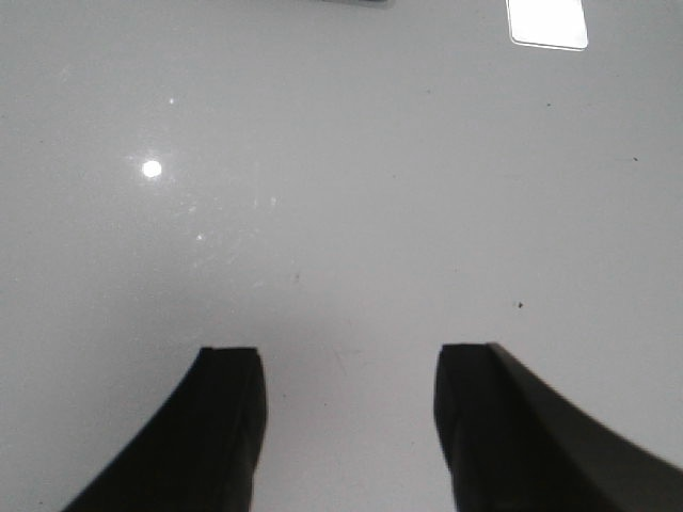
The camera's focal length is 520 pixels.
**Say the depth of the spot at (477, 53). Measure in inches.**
approximately 17.1 in

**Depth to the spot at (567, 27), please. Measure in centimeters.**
approximately 45.8 cm

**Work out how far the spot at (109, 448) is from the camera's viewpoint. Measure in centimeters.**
approximately 29.4 cm

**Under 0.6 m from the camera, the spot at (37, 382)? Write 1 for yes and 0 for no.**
1

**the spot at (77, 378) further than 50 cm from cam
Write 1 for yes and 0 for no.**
0

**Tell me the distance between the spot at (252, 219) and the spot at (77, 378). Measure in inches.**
approximately 5.6 in

